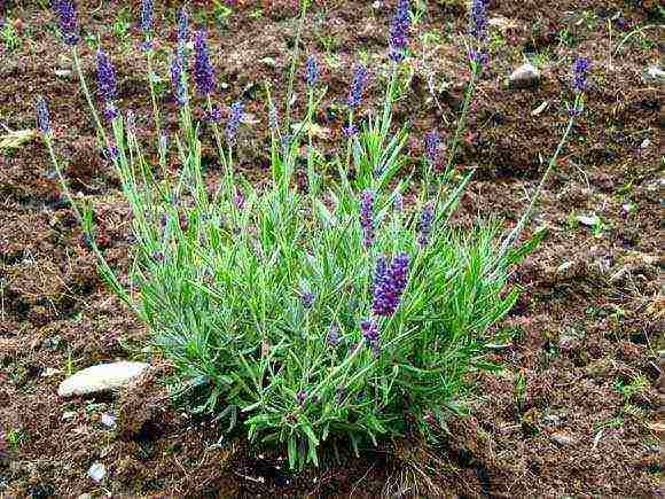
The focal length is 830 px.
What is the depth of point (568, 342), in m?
3.160
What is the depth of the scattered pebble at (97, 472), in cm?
254.9
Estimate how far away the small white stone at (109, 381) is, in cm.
282.0
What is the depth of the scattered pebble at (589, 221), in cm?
372.5
